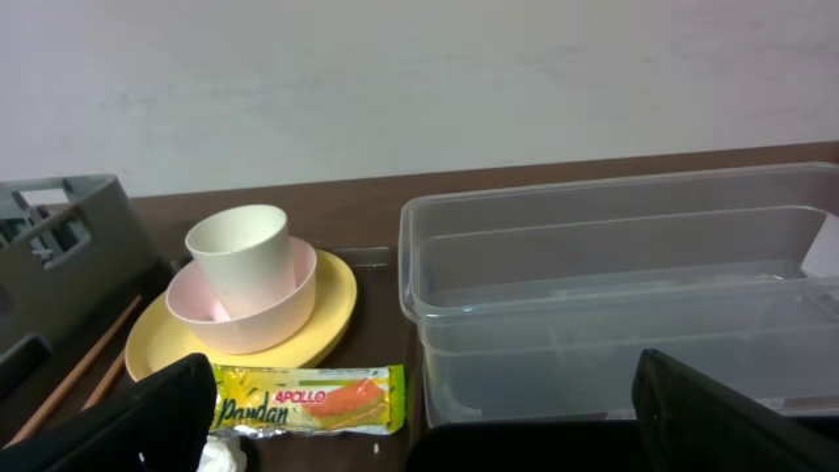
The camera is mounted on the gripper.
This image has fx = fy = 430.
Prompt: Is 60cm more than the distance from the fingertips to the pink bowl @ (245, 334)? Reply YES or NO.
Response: YES

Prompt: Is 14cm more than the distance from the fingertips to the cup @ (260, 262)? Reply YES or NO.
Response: NO

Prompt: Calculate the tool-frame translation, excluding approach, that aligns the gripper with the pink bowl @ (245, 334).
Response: left 12.7cm, then down 12.7cm

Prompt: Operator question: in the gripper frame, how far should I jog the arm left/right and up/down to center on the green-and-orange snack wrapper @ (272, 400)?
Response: left 9.2cm, then down 13.7cm

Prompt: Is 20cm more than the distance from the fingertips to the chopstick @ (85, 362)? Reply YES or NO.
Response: NO

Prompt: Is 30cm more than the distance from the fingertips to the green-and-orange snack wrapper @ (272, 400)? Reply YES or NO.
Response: YES

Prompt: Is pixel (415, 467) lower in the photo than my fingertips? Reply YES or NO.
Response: YES

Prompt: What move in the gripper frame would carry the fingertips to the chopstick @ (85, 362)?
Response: left 26.6cm, then down 16.3cm, then forward 19.1cm

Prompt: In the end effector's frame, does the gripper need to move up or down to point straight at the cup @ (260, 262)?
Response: down

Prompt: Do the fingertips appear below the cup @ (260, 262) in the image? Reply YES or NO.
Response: YES

